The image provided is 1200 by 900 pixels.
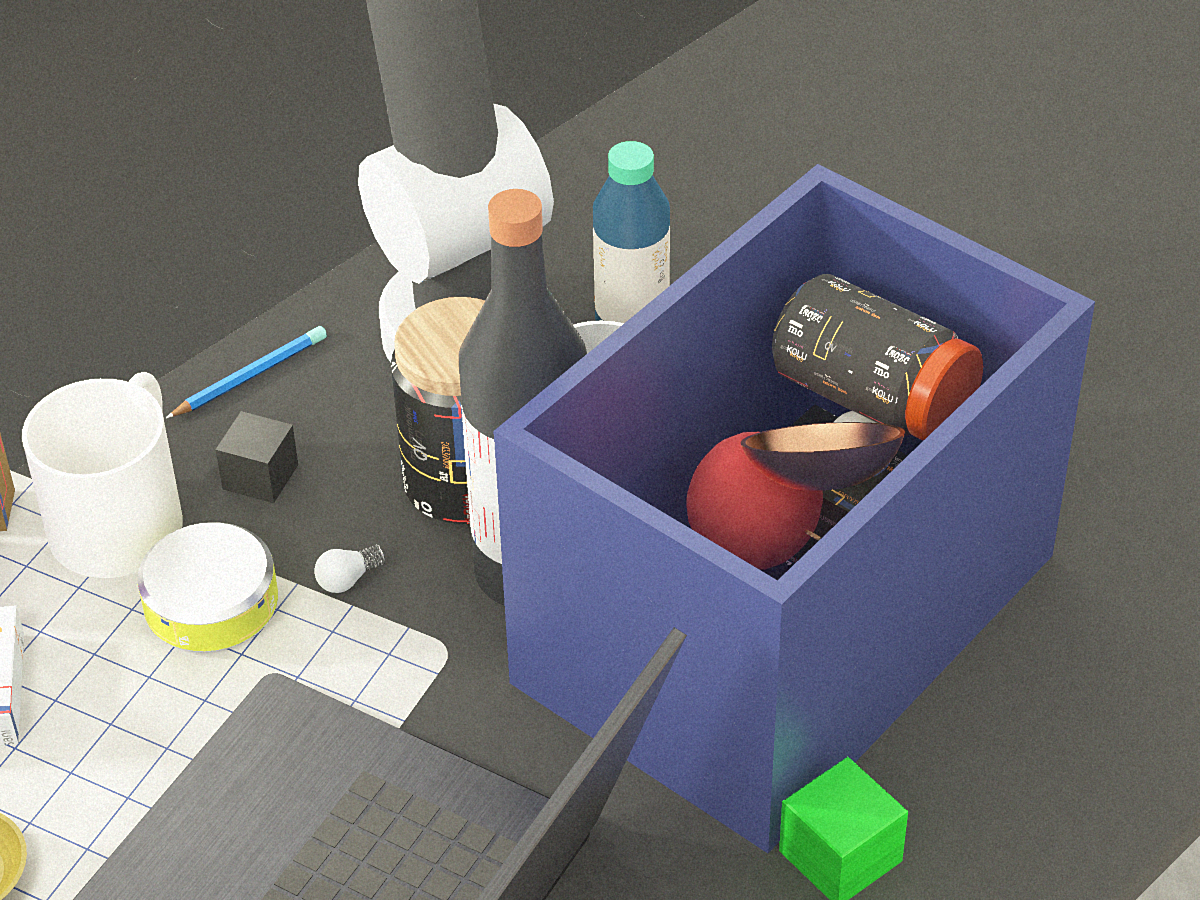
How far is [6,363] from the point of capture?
2047 millimetres

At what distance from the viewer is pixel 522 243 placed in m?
1.414

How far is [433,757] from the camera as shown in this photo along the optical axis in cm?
150.6

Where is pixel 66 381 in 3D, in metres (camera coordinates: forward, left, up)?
(2.109, 0.444, 0.057)

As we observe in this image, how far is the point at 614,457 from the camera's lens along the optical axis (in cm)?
150.6

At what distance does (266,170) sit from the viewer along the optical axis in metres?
2.157

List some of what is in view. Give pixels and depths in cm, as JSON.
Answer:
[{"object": "bulb", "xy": [345, 567], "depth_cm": 159.7}, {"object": "mug", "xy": [107, 503], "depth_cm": 157.8}]

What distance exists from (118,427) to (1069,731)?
25.01 inches

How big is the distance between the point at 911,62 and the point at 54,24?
0.661 m

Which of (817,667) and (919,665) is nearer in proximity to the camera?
(817,667)

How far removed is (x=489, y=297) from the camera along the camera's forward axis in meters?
1.460

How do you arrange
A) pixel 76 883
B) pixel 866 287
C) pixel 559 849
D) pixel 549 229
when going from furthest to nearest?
pixel 549 229, pixel 866 287, pixel 76 883, pixel 559 849

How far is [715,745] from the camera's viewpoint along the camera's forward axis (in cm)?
143.8

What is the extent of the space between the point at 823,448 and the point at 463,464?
0.786 feet

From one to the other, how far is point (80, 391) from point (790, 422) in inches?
18.21

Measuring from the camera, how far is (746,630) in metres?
1.348

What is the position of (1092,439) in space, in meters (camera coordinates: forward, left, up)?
(1.700, -0.330, 0.007)
